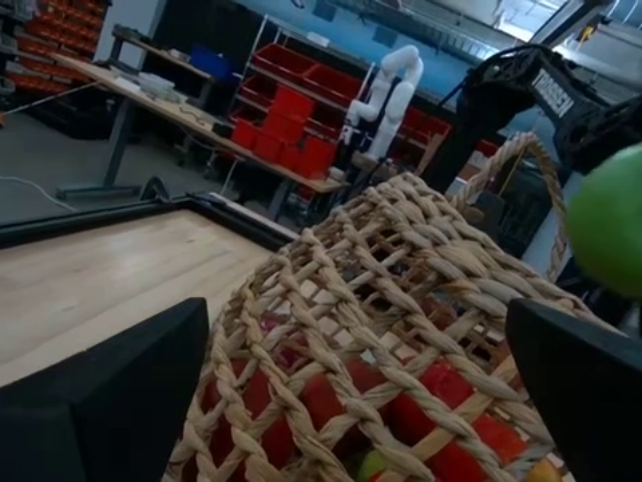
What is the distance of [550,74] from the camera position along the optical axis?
0.49m

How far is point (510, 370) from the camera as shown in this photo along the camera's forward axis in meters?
0.16

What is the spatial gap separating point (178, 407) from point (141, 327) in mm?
19

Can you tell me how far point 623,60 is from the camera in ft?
11.74

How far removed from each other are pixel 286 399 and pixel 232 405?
0.03m

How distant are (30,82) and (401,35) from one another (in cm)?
337.8

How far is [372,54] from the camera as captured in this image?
432.9 cm

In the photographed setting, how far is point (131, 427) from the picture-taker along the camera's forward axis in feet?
0.24

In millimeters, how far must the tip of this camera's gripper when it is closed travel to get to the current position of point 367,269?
93

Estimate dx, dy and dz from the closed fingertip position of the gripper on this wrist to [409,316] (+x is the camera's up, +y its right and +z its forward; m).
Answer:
(-0.011, 0.026, 0.070)

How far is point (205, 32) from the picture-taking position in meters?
4.11

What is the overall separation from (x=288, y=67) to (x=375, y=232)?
399.3 centimetres

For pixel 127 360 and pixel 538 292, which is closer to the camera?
pixel 127 360

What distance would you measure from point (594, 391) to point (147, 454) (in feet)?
0.27

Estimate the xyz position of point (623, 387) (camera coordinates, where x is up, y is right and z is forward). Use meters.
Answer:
(-0.024, 0.050, 0.070)

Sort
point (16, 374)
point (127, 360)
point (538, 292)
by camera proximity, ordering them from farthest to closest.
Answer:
point (16, 374)
point (538, 292)
point (127, 360)

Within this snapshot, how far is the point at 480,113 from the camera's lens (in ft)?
1.92

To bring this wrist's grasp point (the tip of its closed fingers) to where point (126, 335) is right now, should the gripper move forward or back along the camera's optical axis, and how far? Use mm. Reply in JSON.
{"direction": "back", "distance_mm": 27}

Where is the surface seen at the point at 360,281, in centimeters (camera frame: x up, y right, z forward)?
(-1.9, 1.8, 19.7)

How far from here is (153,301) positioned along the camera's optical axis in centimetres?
45.1

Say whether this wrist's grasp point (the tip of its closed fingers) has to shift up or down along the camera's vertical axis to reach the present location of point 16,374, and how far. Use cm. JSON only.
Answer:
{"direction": "down", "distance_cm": 7.6}

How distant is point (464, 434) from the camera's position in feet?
0.45

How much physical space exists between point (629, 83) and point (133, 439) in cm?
456.8

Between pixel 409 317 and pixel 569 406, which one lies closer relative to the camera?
pixel 569 406

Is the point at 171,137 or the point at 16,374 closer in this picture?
the point at 16,374

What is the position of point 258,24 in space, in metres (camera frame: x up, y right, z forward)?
(2.059, -0.593, 4.134)

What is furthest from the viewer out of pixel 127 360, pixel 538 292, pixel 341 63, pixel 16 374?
pixel 341 63
